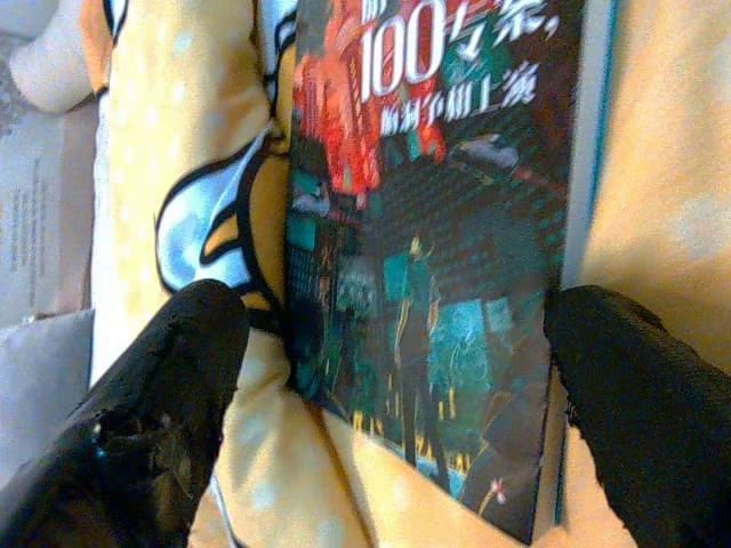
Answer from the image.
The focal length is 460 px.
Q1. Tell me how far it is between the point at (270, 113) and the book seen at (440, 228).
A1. 5.6 inches

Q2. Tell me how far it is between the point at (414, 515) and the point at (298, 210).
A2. 5.1 inches

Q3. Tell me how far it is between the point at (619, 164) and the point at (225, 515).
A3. 7.2 inches

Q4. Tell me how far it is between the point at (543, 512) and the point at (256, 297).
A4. 5.4 inches

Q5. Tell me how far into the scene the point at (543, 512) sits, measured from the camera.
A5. 4.2 inches

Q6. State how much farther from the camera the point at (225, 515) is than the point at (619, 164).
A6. 3.3 inches

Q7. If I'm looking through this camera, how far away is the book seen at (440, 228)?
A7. 5.1 inches

